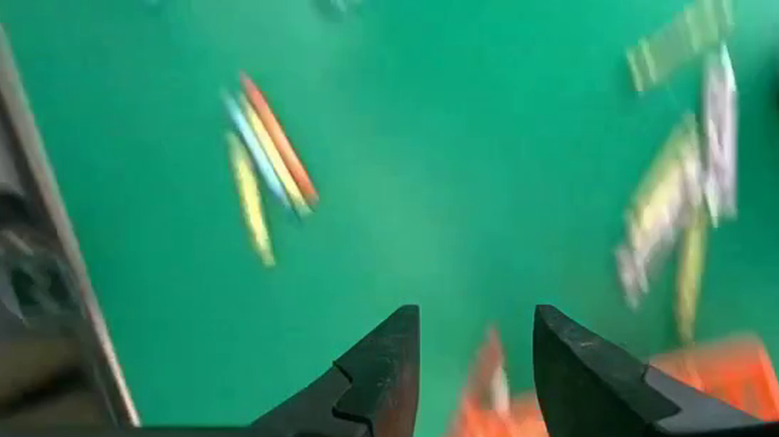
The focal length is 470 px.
Q1. If the end effector should aim straight at the blue crayon seen at (262, 162), what in-plane move is needed? Give it in centimeters. Number only. Positive means right and down.
A1. [-13.3, -0.3]

Q2. I need the approach-axis distance from the fingertips to the yellow crayon seen at (249, 197). Give it in centimeters. Number only.
A2. 21.3

Q3. How much does the wrist need to advance for the fingertips to be even with the blue crayon seen at (262, 162)? Give it in centimeters. Number only.
A3. 22.1

Q4. What lateral offset do the fingertips have to make up to be aligned with the yellow crayon seen at (249, 197)? Give it in centimeters. Number only. Use signs: + is right.
A4. -14.2

